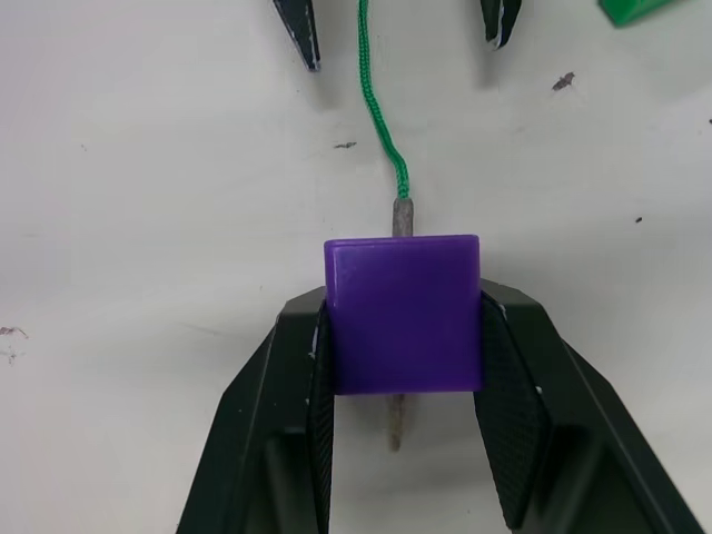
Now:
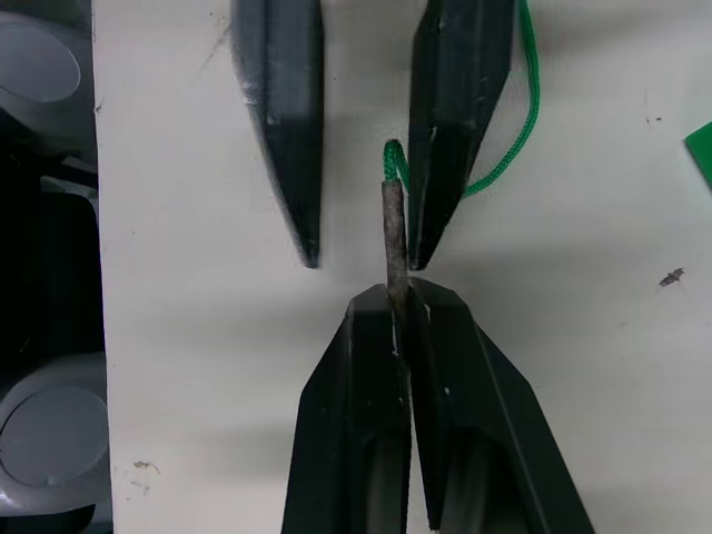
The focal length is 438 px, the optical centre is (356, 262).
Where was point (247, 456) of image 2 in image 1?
[127, 306]
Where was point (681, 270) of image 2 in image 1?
[572, 74]
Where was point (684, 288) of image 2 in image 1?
[579, 93]
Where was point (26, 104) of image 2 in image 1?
out of view
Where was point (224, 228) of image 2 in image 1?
[95, 76]
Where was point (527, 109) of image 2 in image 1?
out of view
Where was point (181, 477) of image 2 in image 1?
[53, 338]
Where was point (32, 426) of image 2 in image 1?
out of view
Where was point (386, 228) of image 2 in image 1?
moved
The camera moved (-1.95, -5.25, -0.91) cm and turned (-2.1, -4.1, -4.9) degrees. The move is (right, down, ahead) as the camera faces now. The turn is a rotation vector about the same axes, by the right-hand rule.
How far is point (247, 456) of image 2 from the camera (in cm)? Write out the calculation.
Same point in image 1: (127, 306)
Lens distortion: small
Corrected for the turn = (127, 306) rotated by (2.1, 4.1, 4.9) degrees = (164, 271)
Disparity in y = 271 − 456 = -185 px
Pixels from centre = 271 − 262 = 9 px
Depth = (focal length × move down − pixels from centre × move ahead) / disparity = (438 × (-5.25) − 9 × (-0.91)) / (-185) = (-2299.5 − (-8.19)) / (-185) = -2291.31 / (-185) = 12.4 cm
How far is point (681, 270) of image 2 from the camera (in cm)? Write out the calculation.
Same point in image 1: (572, 74)
Lens distortion: small
Corrected for the turn = (572, 74) rotated by (2.1, 4.1, 4.9) degrees = (634, 68)
Disparity in y = 68 − 270 = -202 px
Pixels from centre = 68 − 262 = -194 px
Depth = (focal length × move down − pixels from centre × move ahead) / disparity = (438 × (-5.25) − (-194) × (-0.91)) / (-202) = (-2299.5 − 176.54) / (-202) = -2476.04 / (-202) = 12.3 cm
